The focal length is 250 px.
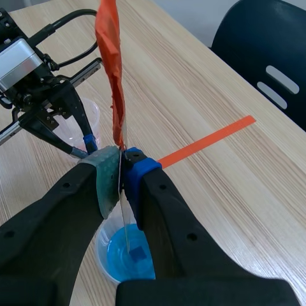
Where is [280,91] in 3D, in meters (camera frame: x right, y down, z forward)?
(0.338, -0.163, 0.665)

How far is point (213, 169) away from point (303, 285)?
8.09 inches

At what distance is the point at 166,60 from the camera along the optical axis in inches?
23.26

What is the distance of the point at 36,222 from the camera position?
68 millimetres

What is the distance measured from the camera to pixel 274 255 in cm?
36.5

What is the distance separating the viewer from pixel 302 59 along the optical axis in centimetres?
59.0

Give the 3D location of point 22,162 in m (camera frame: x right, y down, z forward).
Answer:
(-0.239, 0.018, 0.445)

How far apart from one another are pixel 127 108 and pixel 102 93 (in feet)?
0.228

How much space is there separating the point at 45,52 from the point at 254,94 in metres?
0.504

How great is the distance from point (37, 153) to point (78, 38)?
1.153 ft

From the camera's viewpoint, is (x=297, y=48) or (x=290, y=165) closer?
(x=290, y=165)

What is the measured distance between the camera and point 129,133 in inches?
18.90

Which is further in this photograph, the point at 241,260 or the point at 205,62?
the point at 205,62

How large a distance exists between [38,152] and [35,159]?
16mm

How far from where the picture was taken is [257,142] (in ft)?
1.542

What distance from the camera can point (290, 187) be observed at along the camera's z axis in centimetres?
42.2

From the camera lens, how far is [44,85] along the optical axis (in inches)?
10.62

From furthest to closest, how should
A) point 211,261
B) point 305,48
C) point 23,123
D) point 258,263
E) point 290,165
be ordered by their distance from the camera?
point 305,48, point 290,165, point 258,263, point 23,123, point 211,261

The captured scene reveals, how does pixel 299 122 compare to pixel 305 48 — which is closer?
pixel 305 48

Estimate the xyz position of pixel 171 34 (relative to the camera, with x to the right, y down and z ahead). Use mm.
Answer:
(47, -308, 646)

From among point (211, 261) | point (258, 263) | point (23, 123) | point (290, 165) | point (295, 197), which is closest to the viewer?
point (211, 261)

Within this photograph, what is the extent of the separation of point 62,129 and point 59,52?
28.2 cm

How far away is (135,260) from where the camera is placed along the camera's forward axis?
0.349 m
